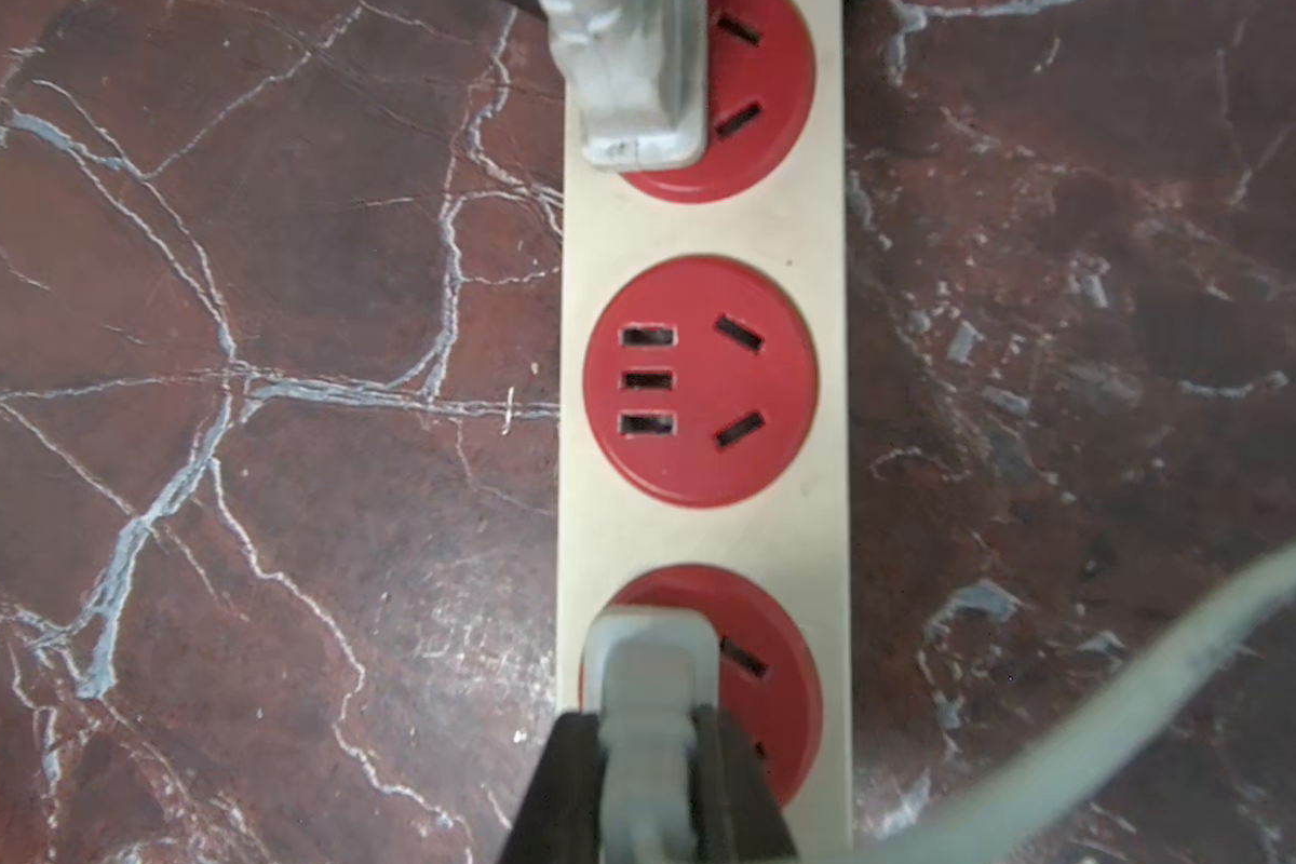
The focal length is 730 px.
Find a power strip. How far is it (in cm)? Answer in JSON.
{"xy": [781, 535], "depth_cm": 10.8}
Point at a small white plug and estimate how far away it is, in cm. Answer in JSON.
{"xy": [622, 3], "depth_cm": 9.3}
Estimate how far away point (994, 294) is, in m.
0.134
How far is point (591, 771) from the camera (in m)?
0.080
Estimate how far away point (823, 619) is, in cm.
10.5
